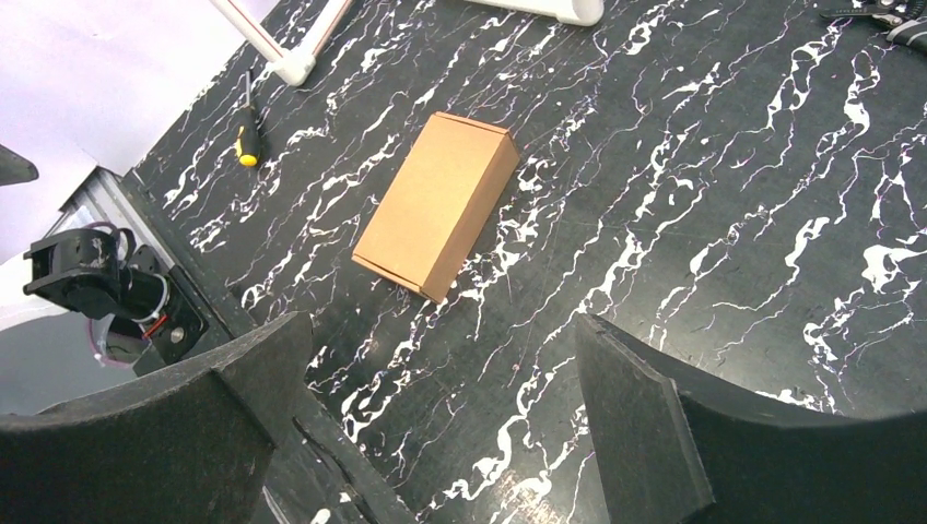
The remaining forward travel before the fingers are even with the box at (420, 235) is 24.0 cm.
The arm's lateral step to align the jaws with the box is 3.2 cm left.
